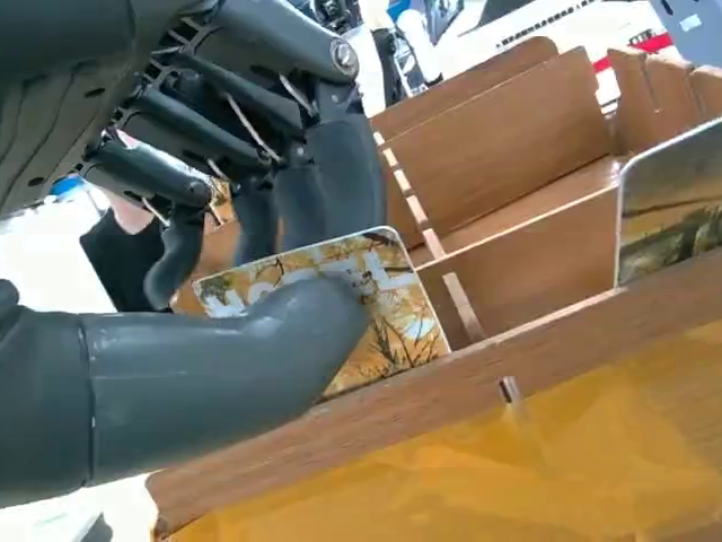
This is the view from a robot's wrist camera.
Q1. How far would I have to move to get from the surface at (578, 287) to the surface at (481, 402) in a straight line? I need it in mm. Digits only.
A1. 53

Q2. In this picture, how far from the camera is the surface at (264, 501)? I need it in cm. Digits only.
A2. 12.7

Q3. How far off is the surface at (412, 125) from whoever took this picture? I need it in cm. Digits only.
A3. 25.8

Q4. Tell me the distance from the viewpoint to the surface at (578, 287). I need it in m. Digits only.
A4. 0.149

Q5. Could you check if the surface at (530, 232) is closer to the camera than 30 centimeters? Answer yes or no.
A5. yes

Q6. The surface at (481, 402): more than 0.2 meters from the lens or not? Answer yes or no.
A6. no

